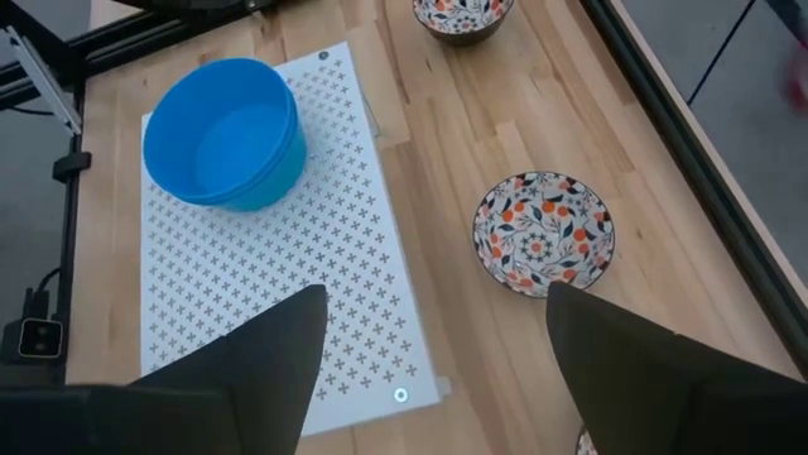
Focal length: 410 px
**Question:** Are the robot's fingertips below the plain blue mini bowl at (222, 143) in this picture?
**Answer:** yes

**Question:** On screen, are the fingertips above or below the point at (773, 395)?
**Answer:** above

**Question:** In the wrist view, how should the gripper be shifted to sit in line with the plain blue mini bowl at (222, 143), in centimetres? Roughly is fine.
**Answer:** left: 16 cm; up: 0 cm

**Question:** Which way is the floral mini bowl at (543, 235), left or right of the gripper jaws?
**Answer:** right

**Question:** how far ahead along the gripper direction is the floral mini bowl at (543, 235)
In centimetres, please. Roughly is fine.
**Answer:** 29 cm

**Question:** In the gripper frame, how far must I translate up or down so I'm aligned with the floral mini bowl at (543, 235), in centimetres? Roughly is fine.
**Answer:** down: 9 cm

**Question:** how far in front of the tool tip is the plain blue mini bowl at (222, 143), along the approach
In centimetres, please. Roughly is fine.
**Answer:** 25 cm

